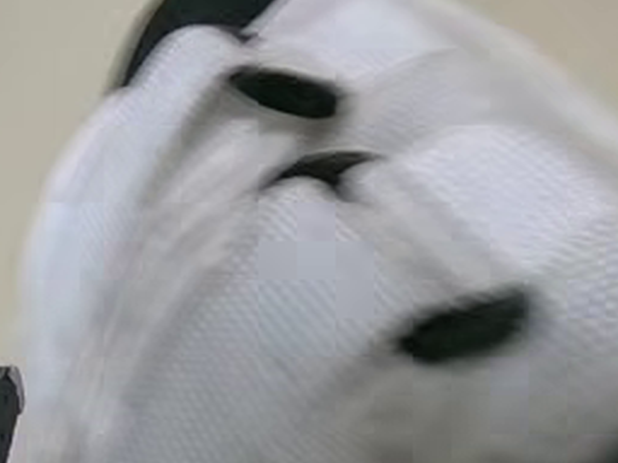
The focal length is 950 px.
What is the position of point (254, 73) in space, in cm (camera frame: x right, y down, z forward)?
(-0.7, -2.1, 12.8)

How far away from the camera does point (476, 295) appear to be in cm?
8.9

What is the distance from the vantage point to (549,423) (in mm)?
87

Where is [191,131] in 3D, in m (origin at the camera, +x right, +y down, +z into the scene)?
(-0.015, -0.013, 0.124)

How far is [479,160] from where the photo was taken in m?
0.10

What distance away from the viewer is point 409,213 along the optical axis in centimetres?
9.7

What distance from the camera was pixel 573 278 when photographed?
0.09m

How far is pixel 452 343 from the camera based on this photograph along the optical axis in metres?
0.09

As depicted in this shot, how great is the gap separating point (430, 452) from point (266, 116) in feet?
0.17

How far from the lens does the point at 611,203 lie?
0.10m

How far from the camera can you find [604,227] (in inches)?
3.65

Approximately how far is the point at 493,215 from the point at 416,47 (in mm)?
41

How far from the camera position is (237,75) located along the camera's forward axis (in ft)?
0.42

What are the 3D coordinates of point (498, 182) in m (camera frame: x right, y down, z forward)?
(0.019, -0.005, 0.099)
